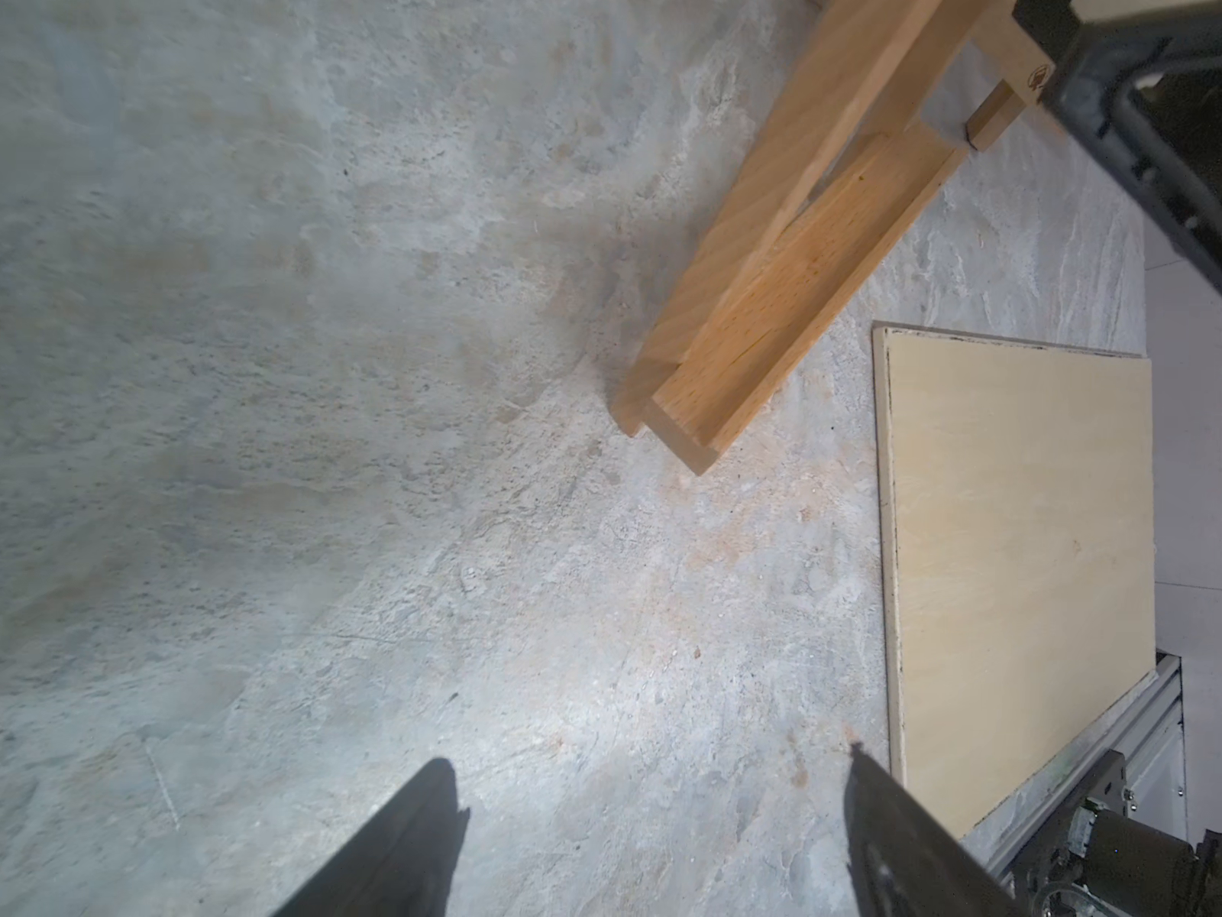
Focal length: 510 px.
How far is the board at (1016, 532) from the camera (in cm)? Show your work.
Real size ≈ 29.8 cm
Opposite edges: (1011, 342), (1024, 780)
Size in the image = √((1024 - 1011)² + (780 - 342)²) = 438 px
Distance from the camera = focal length × real size / size in the image = 510 × 29.8 / 438 = 34.7 cm
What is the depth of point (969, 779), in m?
0.333
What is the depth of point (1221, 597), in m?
0.551
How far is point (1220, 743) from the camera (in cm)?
57.1
